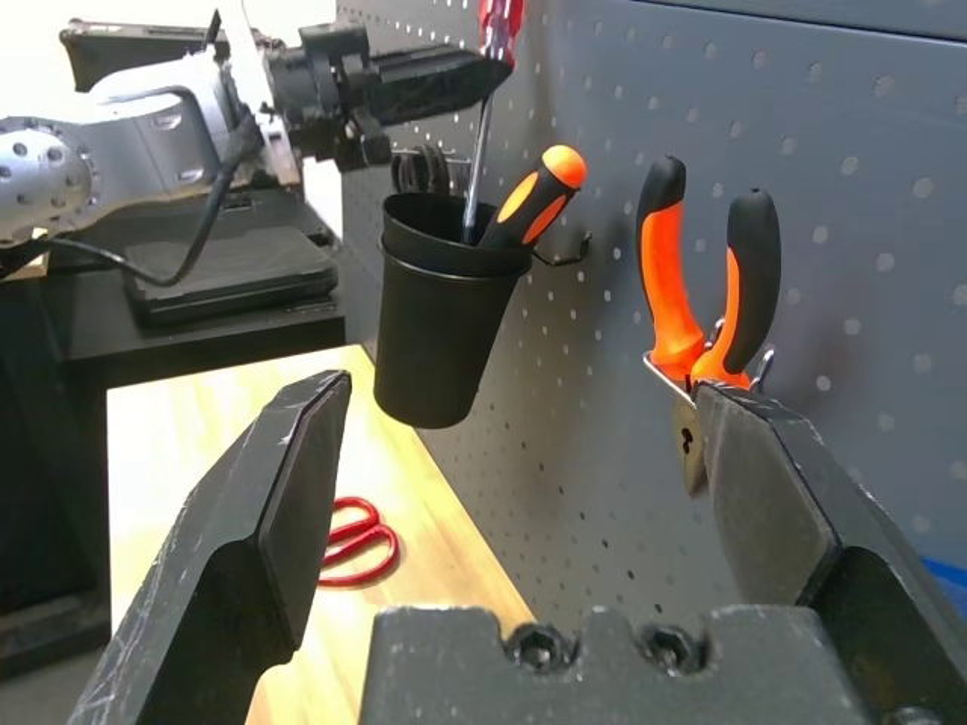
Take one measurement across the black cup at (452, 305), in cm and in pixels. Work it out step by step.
Real size ≈ 13.0 cm
Endpoints: (447, 426), (458, 199)
Size in pixels = √((458 − 447)² + (426 − 199)²) = 227 px
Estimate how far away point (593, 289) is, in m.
0.33
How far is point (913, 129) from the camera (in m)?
0.18
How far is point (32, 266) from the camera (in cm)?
62.7
